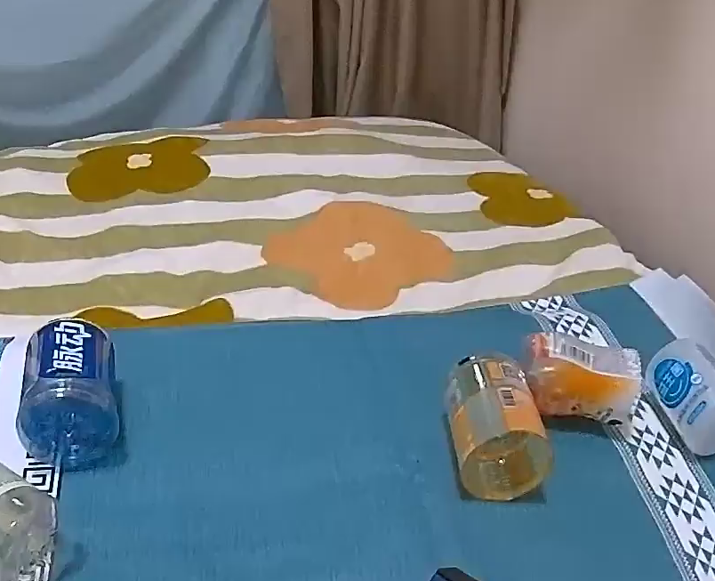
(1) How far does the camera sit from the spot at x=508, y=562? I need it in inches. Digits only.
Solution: 14.5
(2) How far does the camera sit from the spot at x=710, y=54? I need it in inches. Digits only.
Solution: 38.8
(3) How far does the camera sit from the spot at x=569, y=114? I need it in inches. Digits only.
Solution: 55.5
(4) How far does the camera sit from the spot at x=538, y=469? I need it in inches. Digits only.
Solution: 15.5
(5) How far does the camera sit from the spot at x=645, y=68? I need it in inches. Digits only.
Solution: 45.4
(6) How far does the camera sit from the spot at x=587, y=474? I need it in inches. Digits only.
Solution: 17.1
